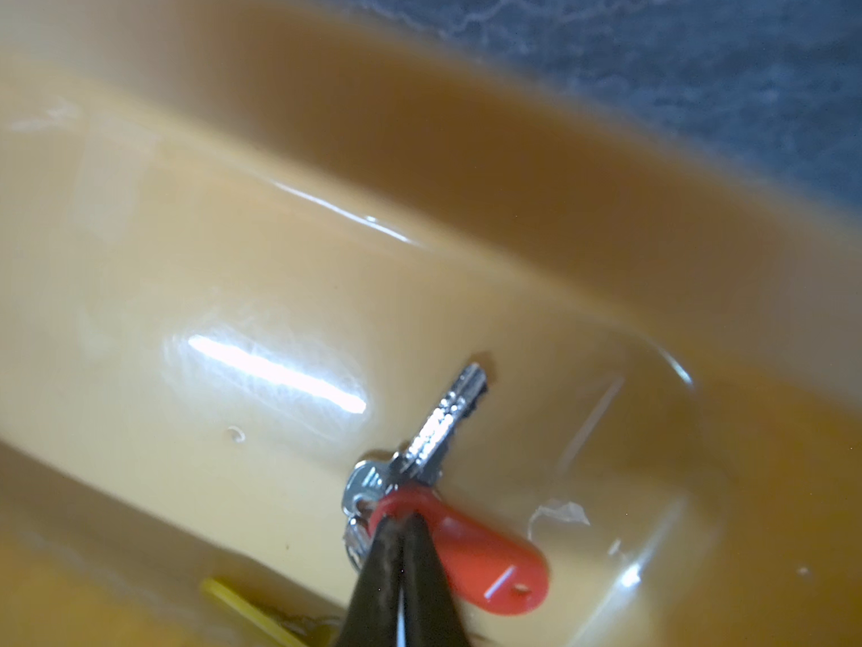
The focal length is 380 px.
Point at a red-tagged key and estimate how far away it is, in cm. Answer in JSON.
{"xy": [497, 570], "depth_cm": 9.7}
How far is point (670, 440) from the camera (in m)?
0.083
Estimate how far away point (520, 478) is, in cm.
9.2
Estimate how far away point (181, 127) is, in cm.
8.0
